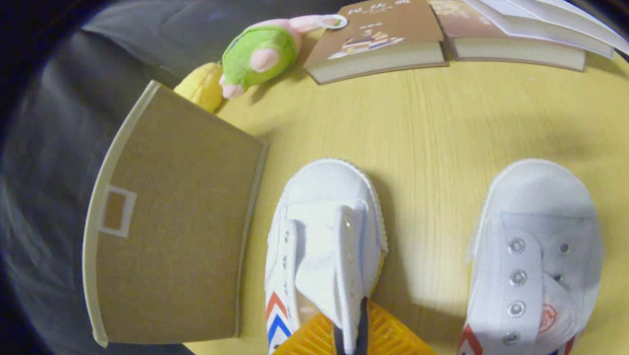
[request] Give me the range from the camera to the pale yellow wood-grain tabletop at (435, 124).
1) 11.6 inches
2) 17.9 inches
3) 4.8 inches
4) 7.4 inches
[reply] 4
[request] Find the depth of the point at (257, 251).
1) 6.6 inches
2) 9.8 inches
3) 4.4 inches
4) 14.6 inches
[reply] 2
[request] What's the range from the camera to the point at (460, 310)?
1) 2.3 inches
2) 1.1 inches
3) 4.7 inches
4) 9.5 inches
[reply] 3
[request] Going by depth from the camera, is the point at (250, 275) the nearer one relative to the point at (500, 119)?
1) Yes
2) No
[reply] 2
